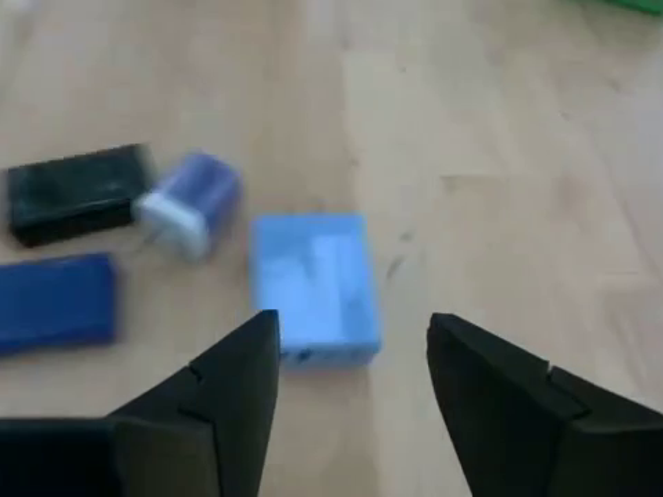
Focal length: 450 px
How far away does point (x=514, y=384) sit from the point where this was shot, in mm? 69
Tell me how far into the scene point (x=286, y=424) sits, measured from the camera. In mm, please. 157
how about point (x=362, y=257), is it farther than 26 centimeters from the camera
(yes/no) no
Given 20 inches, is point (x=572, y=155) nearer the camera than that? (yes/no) yes
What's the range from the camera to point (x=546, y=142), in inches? 9.7
